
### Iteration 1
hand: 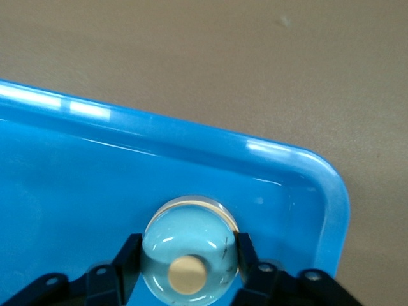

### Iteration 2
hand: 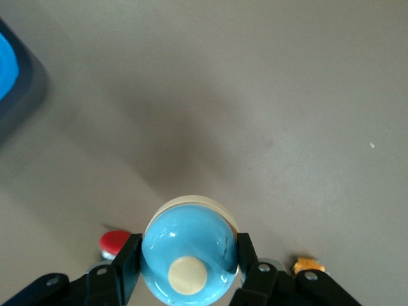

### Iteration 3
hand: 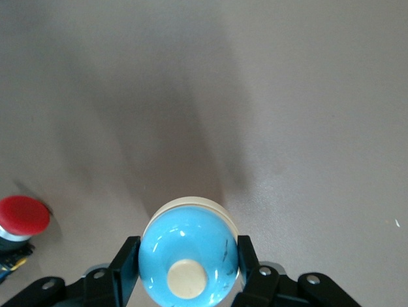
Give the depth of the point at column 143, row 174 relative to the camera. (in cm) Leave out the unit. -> 20.8
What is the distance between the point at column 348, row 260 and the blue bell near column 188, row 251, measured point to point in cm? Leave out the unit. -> 15.9
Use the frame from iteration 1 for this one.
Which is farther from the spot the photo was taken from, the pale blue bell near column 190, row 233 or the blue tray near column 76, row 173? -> blue tray
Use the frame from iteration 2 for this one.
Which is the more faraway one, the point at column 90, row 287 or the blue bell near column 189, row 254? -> blue bell near column 189, row 254
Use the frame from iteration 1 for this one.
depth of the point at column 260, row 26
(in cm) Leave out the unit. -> 16.3
